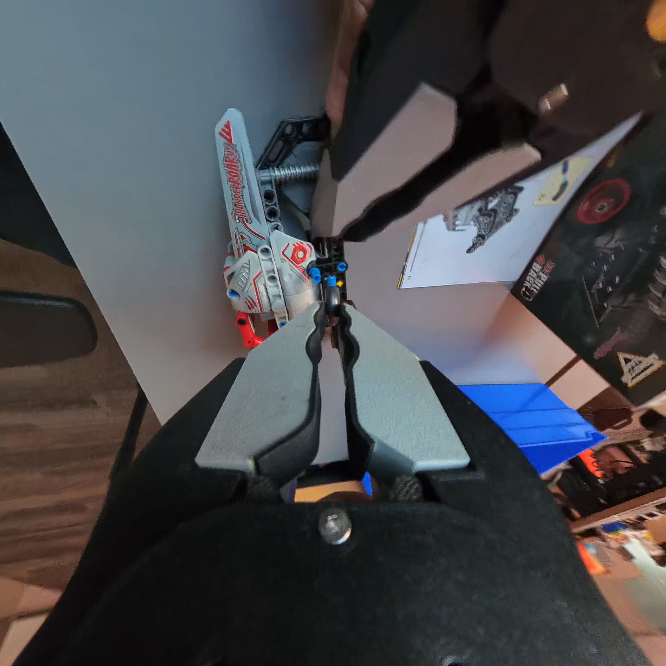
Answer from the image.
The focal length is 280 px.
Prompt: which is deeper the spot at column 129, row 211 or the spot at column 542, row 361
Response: spot at column 542, row 361

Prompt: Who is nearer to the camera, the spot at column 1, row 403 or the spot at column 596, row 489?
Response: spot at column 1, row 403

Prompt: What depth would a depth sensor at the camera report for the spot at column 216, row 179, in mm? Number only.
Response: 172

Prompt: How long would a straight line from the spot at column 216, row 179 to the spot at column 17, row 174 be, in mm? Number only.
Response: 175

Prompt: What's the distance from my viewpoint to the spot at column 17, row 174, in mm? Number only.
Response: 212

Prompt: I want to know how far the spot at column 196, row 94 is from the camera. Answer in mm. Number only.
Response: 144

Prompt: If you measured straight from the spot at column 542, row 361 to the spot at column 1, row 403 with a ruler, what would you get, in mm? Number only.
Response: 1865

